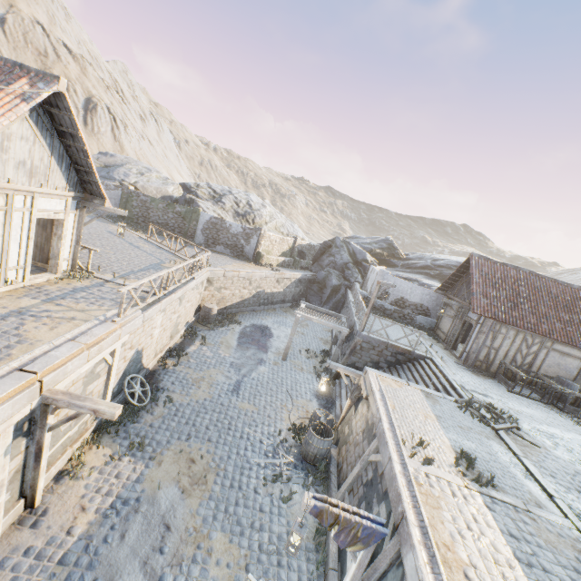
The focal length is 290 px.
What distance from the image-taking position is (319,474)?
9.74 meters

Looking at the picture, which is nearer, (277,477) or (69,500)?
(69,500)

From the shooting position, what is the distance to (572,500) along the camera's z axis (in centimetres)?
737

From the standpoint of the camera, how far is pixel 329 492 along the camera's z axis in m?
9.05

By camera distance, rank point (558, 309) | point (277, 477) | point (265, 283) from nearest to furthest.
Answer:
point (277, 477)
point (558, 309)
point (265, 283)

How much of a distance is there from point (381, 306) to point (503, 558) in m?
17.7

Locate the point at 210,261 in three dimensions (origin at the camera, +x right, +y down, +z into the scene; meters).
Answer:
(-5.91, -2.10, 21.38)

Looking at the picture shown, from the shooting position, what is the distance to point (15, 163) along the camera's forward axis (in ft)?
25.3

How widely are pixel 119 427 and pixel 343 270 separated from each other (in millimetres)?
25201

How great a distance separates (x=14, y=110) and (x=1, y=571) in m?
9.32

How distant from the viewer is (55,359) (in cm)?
628

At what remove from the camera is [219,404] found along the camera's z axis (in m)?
11.8

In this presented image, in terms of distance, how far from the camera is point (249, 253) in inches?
1062

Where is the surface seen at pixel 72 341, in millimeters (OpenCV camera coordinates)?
(-5284, 1241, 7031)

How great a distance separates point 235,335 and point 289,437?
28.1 feet

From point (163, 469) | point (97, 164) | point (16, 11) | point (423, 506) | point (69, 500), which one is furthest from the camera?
point (16, 11)

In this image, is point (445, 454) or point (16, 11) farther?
point (16, 11)

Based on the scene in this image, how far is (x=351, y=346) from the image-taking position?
1612 cm

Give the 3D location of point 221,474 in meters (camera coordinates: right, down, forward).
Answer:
(-2.07, 5.56, 8.79)

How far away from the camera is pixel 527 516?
6.35 metres

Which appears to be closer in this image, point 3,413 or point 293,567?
point 3,413

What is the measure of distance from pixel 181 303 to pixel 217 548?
33.3 feet

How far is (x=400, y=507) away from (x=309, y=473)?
4978mm
